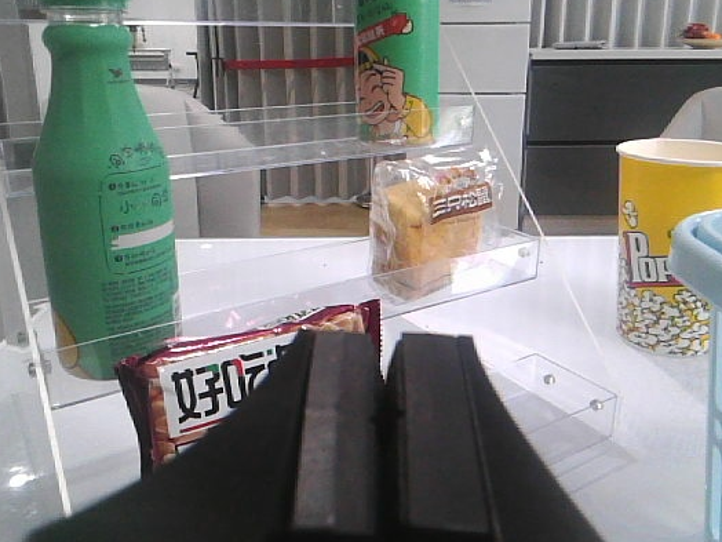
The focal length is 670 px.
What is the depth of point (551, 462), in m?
0.458
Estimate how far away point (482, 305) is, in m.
0.723
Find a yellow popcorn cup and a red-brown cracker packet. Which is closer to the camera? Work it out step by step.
Yellow popcorn cup: pixel (674, 178), depth ≈ 54.9 cm
Red-brown cracker packet: pixel (186, 385), depth ≈ 32.5 cm
Comparison: 32.5 < 54.9
Answer: red-brown cracker packet
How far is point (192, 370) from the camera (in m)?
0.327
